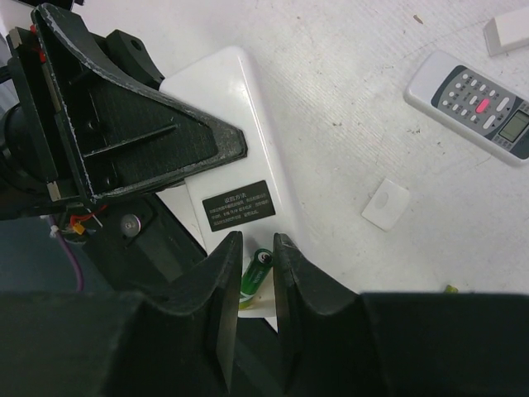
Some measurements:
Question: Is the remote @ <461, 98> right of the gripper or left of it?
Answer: Right

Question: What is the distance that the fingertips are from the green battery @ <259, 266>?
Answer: 1.4cm

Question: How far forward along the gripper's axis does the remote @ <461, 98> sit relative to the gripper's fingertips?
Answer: 18.7cm

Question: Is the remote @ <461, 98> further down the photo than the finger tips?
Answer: No

